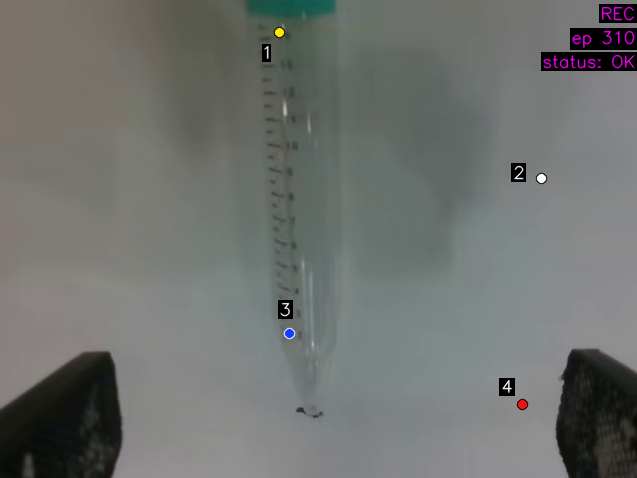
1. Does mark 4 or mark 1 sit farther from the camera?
mark 4
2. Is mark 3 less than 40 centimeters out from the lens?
Yes
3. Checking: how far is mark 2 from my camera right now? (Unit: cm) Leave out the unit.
16.6
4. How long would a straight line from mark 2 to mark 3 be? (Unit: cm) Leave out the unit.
8.4
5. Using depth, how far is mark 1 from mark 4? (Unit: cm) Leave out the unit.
12.9
